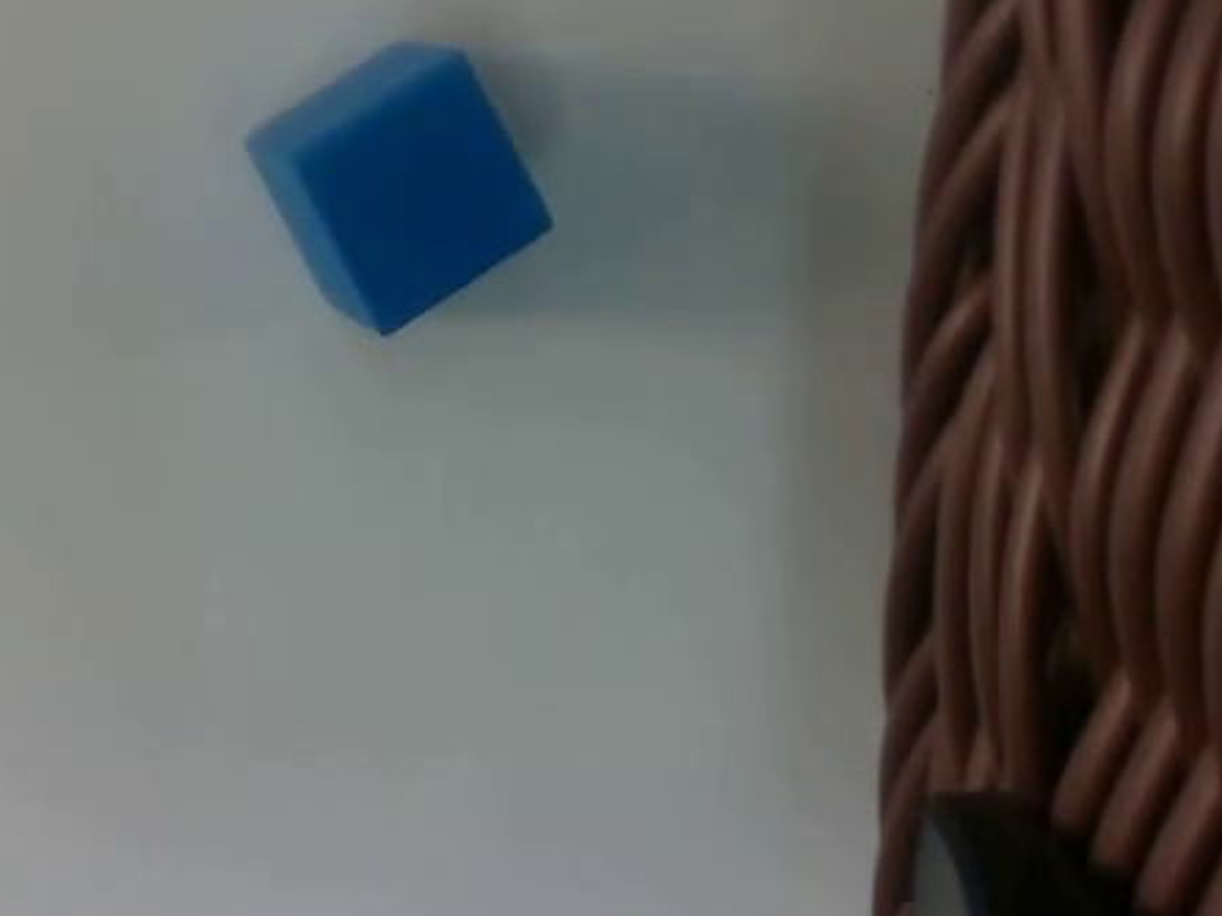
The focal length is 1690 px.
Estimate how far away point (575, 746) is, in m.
0.29
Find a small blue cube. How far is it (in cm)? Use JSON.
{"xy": [401, 186], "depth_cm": 23.7}
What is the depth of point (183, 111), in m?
0.25
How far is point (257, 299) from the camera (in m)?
0.26
